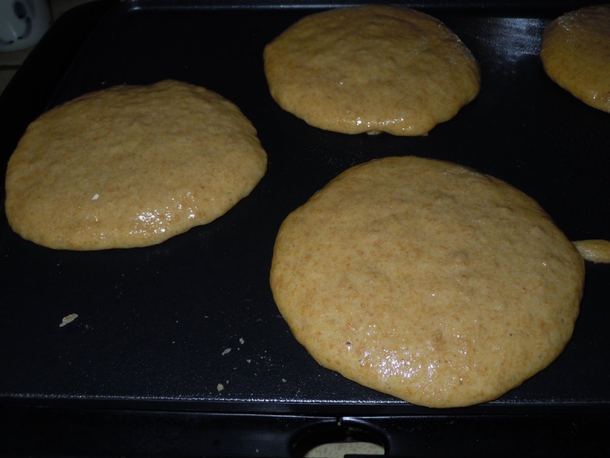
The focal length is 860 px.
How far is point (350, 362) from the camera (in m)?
0.36
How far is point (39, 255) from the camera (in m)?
0.41
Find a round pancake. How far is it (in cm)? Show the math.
Pixel: (426, 282)
Endpoints: (275, 253), (577, 310)
Span in the image = √((577 − 275)² + (310 − 253)²) = 307 px
True span ≈ 13.5 cm
Distance = focal length × true span / span in the image = 860 × 13.5 / 307 = 37.8 cm
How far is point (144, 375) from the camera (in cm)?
36.6
